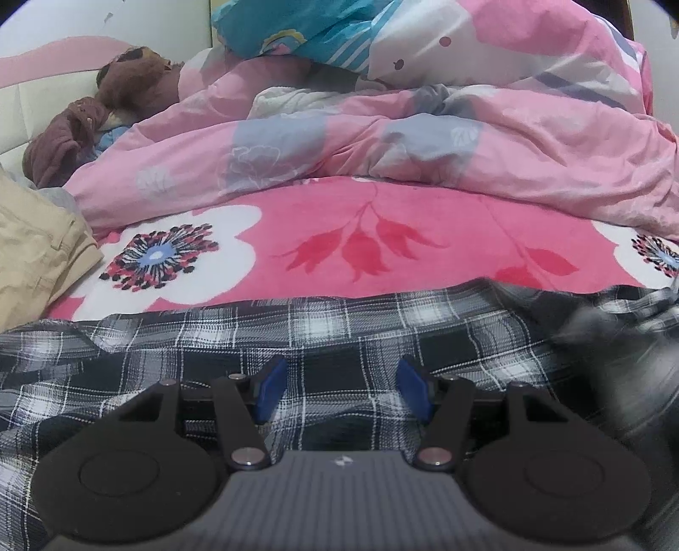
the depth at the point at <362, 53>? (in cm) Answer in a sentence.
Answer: Seen from the camera, the point at <362, 53> lies at a depth of 47 cm.
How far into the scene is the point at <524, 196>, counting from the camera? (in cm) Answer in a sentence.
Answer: The estimated depth of the point at <524, 196> from the camera is 36 cm.
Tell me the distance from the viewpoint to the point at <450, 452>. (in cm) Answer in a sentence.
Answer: Seen from the camera, the point at <450, 452> lies at a depth of 6 cm.
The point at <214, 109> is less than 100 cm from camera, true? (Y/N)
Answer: Y.
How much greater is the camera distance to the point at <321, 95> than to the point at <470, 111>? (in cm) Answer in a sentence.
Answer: The point at <321, 95> is more remote from the camera than the point at <470, 111> by 10 cm.
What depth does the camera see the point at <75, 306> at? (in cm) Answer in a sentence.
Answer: Relative to the camera, the point at <75, 306> sits at a depth of 23 cm.
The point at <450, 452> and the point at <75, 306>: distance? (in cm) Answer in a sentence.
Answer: The real-world distance between the point at <450, 452> and the point at <75, 306> is approximately 33 cm.
